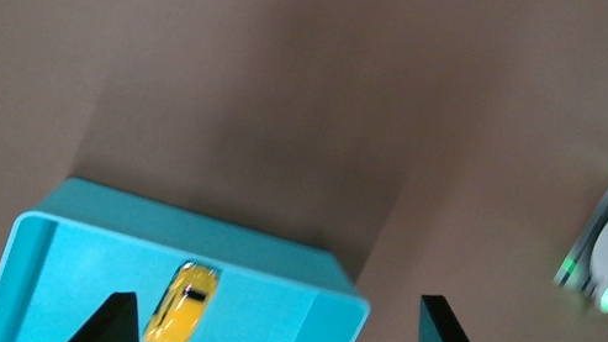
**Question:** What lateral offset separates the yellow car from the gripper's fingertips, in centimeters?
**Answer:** 13.2 to the left

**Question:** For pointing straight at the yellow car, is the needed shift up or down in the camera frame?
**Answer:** down

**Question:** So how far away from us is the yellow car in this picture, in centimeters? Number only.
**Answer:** 50.5

